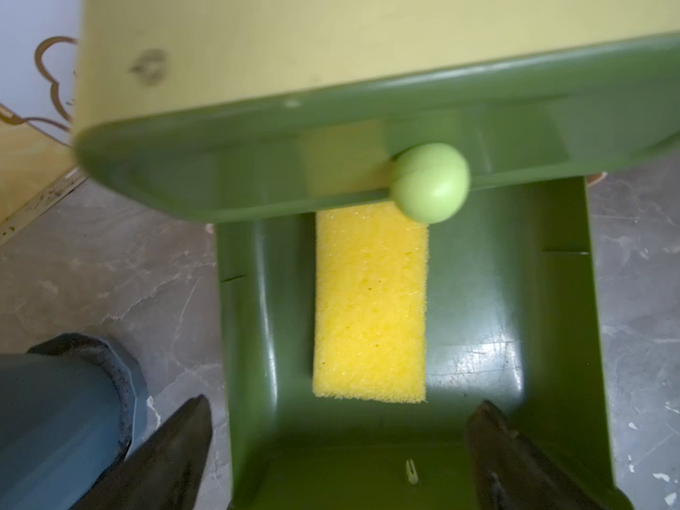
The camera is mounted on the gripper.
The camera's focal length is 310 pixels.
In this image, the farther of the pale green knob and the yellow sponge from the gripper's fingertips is the yellow sponge.
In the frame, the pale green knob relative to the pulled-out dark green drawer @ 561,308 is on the left.
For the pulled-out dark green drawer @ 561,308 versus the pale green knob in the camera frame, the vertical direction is down.
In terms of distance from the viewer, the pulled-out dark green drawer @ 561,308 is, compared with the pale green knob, farther.
